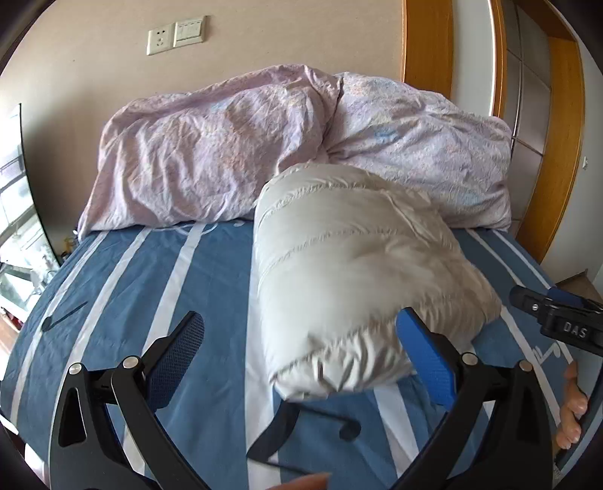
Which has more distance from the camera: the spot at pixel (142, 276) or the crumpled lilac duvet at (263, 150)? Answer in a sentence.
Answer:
I think the crumpled lilac duvet at (263, 150).
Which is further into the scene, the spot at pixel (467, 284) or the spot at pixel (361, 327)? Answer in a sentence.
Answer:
The spot at pixel (467, 284) lies farther out.
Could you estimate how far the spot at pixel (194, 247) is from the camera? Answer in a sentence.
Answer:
Its depth is about 387 millimeters.
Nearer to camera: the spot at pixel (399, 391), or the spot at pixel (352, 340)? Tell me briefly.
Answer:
Should be the spot at pixel (352, 340).
